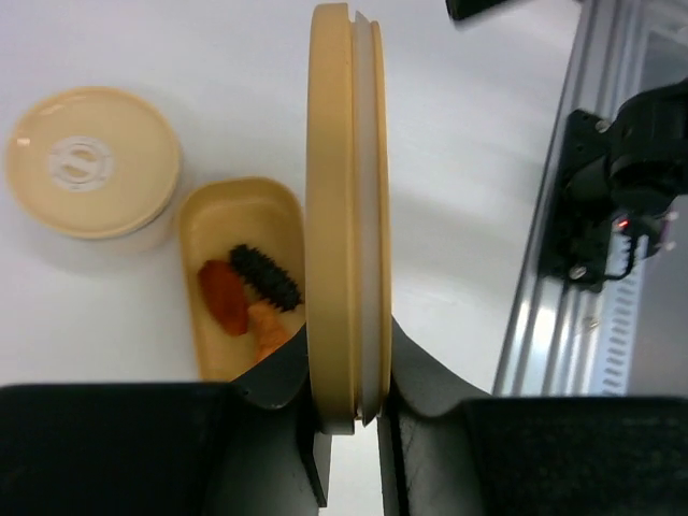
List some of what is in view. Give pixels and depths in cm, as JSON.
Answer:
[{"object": "lid", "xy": [344, 194], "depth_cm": 7.4}, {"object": "box", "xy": [231, 210], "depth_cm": 37.1}, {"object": "food", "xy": [225, 296], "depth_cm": 34.3}]

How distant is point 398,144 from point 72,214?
0.288 m

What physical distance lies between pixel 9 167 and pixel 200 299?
0.522 ft

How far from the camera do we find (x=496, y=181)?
436 mm

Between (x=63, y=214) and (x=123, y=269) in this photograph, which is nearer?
(x=63, y=214)

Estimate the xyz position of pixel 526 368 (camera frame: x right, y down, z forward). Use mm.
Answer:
(170, 105, 401)

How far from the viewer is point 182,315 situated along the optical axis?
0.353 m

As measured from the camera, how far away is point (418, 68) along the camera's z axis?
1.460 ft

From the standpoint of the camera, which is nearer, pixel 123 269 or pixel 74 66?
pixel 123 269

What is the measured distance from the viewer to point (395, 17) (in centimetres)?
45.2

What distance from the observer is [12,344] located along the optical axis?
326mm

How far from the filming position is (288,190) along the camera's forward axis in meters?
0.345

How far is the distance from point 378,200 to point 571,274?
1.327 feet

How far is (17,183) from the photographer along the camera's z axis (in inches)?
11.16

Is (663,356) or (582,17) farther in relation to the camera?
(582,17)

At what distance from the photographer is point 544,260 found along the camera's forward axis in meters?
0.420

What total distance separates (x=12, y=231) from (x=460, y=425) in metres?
0.422

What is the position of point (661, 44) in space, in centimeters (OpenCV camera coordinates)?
(38.7, -26.5, 51.5)
